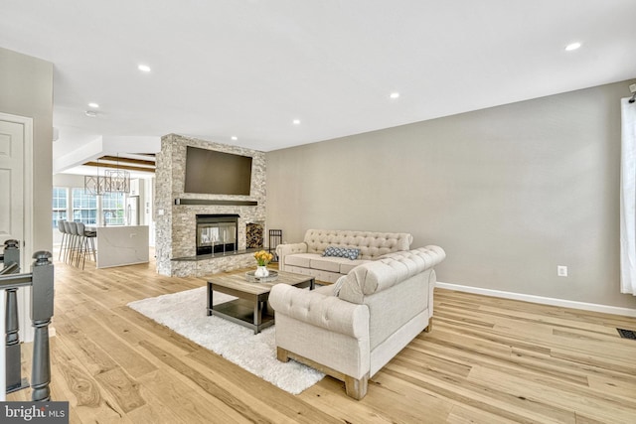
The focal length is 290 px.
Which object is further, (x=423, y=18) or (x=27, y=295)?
(x=27, y=295)

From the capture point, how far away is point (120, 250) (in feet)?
22.0

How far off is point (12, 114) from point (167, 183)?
2.92m

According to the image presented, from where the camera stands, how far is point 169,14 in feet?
7.28

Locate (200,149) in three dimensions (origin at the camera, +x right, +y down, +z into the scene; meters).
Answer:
(-2.45, -1.30, 6.02)

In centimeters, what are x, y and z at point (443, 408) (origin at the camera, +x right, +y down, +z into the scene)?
(81, 127, 187)

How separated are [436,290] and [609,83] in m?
3.42

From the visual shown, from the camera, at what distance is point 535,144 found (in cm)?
395

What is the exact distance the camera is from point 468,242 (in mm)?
4426

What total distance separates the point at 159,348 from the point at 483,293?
4236mm

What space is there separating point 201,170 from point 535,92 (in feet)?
18.9

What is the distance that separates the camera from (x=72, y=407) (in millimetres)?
1878

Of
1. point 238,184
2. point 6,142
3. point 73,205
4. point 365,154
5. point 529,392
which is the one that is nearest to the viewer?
point 529,392

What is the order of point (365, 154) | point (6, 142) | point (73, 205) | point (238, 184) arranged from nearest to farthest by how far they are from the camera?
point (6, 142)
point (365, 154)
point (238, 184)
point (73, 205)

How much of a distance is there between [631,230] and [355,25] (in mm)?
3798

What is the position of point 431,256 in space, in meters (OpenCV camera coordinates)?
(1.11, 0.44, 2.83)

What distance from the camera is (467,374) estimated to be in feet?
7.36

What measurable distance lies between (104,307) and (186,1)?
12.3ft

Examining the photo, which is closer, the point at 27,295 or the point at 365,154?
the point at 27,295

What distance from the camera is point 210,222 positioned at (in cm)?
630

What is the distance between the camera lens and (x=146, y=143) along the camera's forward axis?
5.93 meters

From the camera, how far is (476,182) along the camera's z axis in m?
4.37

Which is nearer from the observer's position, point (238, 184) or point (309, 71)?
point (309, 71)
